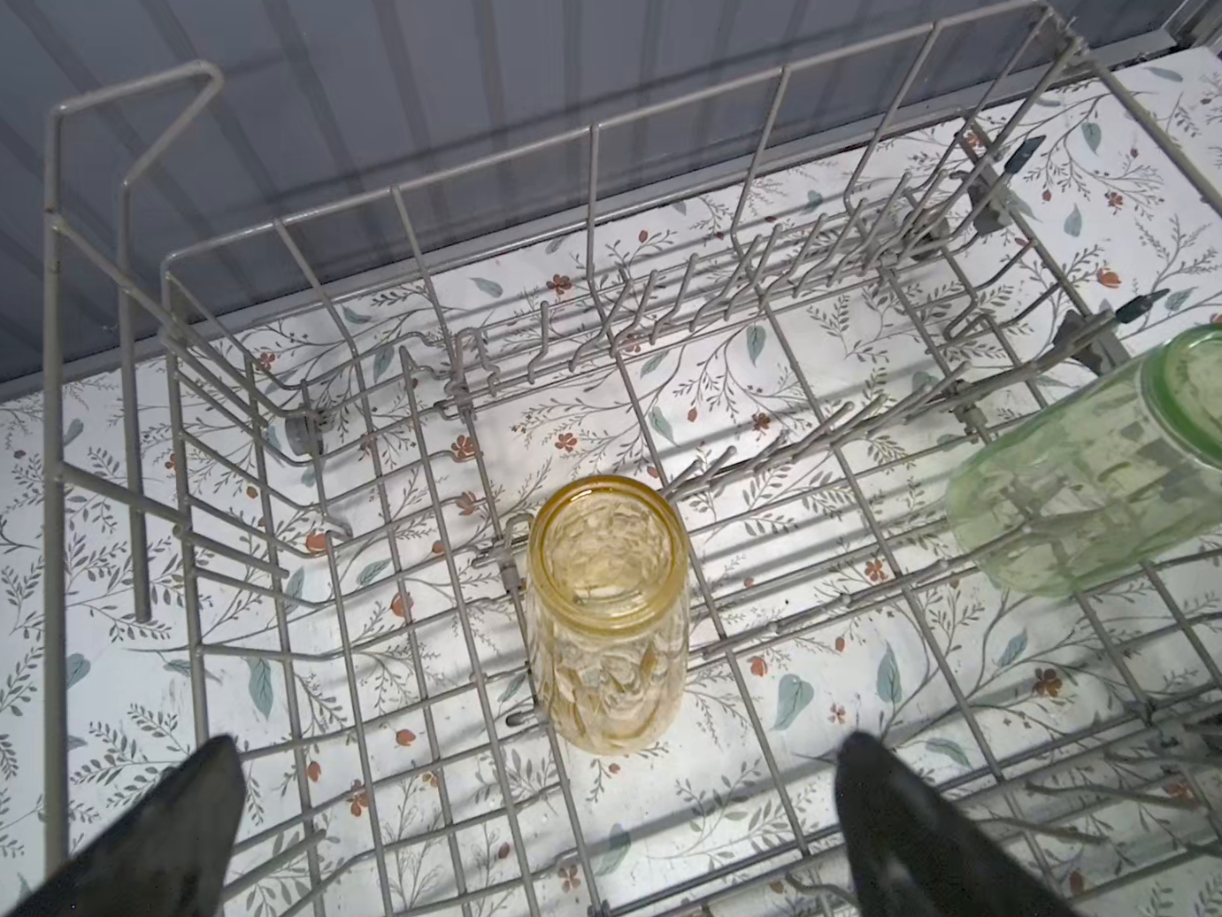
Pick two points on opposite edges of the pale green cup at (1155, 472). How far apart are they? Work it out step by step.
True size ≈ 7.3 cm
Edges: (1105, 376), (1191, 539)
Size in pixels = sqrt((1191 - 1105)^2 + (539 - 376)^2) = 184 px
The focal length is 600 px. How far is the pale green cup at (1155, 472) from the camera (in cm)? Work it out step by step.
Distance from the camera = focal length * true size / size in pixels = 600 * 7.3 / 184 = 23.8 cm
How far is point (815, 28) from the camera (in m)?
0.437
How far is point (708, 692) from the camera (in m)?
0.361
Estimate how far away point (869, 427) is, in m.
0.407
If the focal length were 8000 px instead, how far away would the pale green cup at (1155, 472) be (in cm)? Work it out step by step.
Distance from the camera = focal length * true size / size in pixels = 8000 * 7.3 / 184 = 317.4 cm
